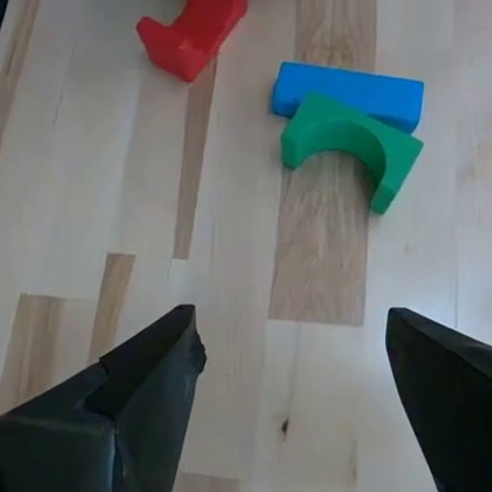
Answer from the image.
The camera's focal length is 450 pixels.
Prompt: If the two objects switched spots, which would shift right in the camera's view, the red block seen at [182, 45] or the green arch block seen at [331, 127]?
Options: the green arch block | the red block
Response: the red block

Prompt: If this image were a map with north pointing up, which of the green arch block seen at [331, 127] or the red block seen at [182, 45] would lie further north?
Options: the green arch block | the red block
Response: the red block

